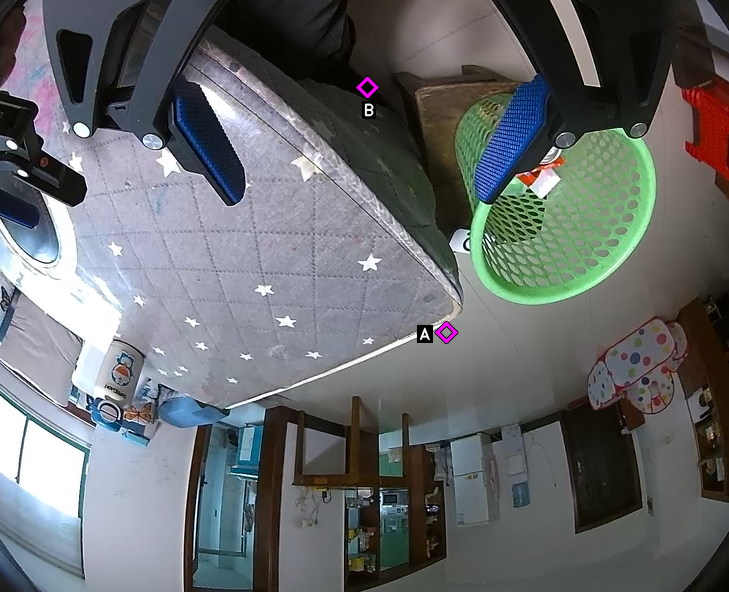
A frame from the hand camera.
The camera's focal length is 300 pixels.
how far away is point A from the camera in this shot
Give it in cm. 162.0
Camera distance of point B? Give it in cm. 65.0
